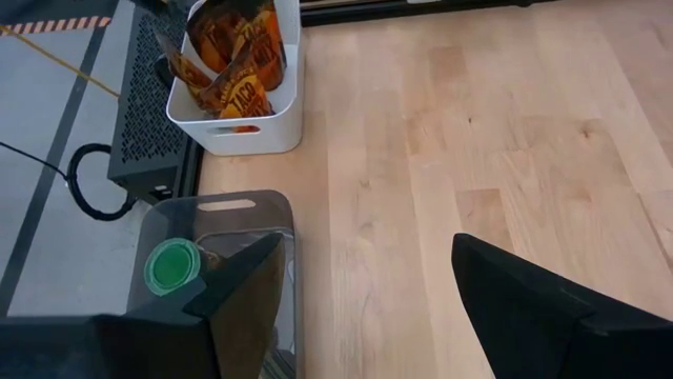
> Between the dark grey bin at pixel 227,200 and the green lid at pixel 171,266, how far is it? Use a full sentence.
The dark grey bin at pixel 227,200 lies at a distance from the green lid at pixel 171,266 of about 8.2 centimetres.
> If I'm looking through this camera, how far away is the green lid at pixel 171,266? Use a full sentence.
From where the picture was taken, the green lid at pixel 171,266 is about 25.5 centimetres away.
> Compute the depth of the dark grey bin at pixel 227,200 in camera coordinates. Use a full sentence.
The dark grey bin at pixel 227,200 appears at a camera distance of 31.7 centimetres.
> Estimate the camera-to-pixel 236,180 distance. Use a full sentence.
Pixel 236,180 appears at a camera distance of 41.0 centimetres.
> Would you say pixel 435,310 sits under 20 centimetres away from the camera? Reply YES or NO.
NO
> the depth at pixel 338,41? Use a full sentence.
From the viewpoint of this photo, pixel 338,41 is 48.7 centimetres away.
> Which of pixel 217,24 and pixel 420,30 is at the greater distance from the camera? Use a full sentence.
Depth comparison of pixel 217,24 and pixel 420,30: the farther is pixel 420,30.
